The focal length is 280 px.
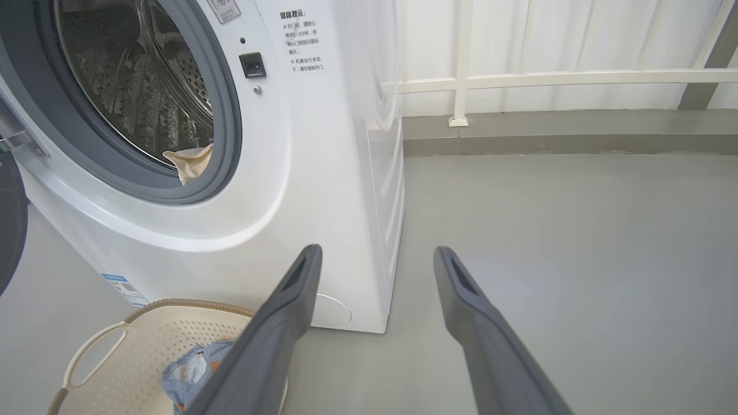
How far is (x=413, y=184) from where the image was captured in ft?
2.917

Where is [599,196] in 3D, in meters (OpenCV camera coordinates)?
(0.611, -0.023, 0.724)

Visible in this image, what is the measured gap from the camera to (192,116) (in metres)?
0.581

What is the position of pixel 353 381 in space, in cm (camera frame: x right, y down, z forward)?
(-2.3, 28.8, 45.4)

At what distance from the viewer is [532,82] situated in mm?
899

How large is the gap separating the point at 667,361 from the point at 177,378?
0.794 meters

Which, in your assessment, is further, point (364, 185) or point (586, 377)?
point (586, 377)

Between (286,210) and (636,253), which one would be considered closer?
(286,210)

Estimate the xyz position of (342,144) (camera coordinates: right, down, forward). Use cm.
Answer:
(-2.6, -6.1, 28.1)

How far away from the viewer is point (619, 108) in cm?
99.1

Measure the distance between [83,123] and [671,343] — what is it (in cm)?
97.0

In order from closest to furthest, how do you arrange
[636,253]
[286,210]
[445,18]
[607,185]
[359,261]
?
1. [286,210]
2. [359,261]
3. [636,253]
4. [607,185]
5. [445,18]

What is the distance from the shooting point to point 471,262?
0.614 metres

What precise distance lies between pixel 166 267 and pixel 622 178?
112.5 cm

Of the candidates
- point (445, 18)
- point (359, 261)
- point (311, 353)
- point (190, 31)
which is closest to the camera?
point (190, 31)

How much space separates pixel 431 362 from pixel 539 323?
8.05 inches

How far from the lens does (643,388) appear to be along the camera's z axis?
0.381 meters

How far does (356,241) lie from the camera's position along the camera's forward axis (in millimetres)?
361

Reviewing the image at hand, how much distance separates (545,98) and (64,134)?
128.8cm

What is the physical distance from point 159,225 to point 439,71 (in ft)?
2.995

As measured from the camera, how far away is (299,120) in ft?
0.896

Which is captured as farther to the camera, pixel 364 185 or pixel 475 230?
pixel 475 230

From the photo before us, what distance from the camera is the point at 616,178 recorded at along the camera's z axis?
30.57 inches
